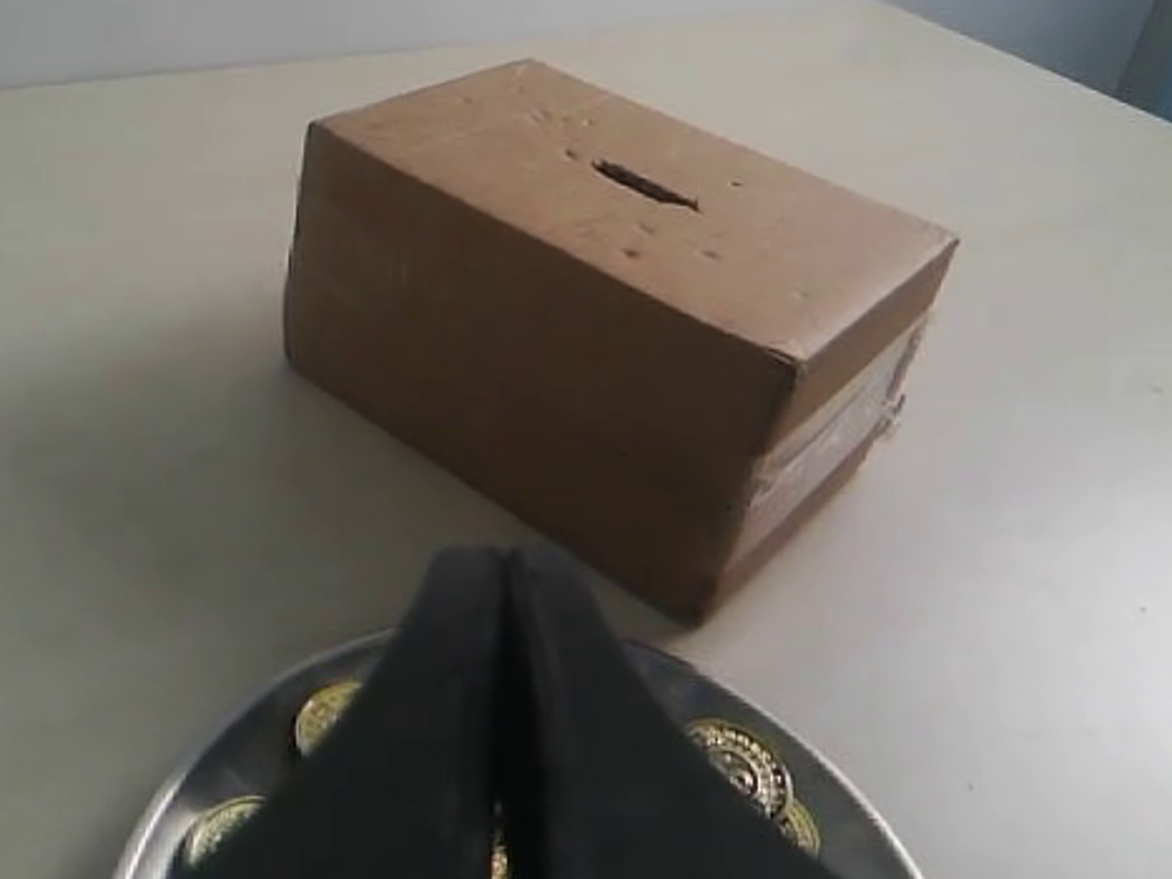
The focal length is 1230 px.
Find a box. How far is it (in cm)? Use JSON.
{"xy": [648, 330], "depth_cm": 37.1}
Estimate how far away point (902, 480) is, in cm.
48.5
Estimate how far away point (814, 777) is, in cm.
34.1
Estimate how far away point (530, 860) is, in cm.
8.8
